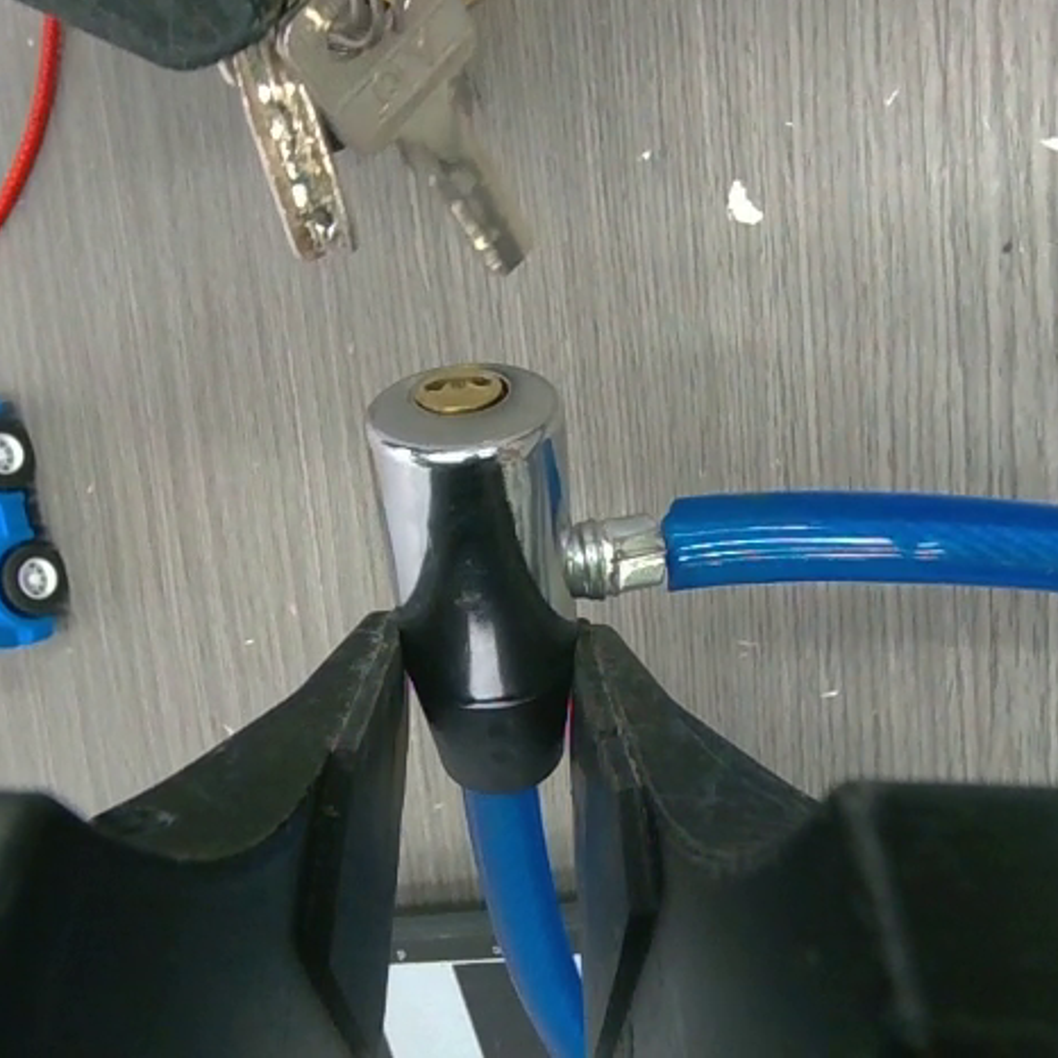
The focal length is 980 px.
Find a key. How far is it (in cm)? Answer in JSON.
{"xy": [284, 116], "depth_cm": 9.7}
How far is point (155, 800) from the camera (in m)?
0.078
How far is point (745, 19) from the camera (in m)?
0.218
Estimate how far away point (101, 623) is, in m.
0.370
